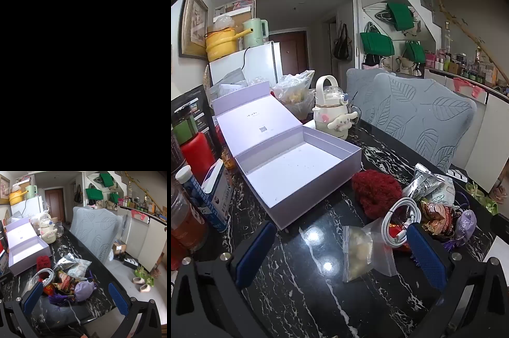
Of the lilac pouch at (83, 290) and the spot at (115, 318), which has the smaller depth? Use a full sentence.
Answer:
Out of the lilac pouch at (83, 290) and the spot at (115, 318), closest to the camera is the lilac pouch at (83, 290).
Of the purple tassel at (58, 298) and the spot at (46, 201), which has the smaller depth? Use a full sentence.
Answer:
Out of the purple tassel at (58, 298) and the spot at (46, 201), closest to the camera is the purple tassel at (58, 298).
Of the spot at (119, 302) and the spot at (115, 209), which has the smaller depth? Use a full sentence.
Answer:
Out of the spot at (119, 302) and the spot at (115, 209), closest to the camera is the spot at (119, 302).
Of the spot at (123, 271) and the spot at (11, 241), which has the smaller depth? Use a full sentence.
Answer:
Out of the spot at (123, 271) and the spot at (11, 241), closest to the camera is the spot at (11, 241).
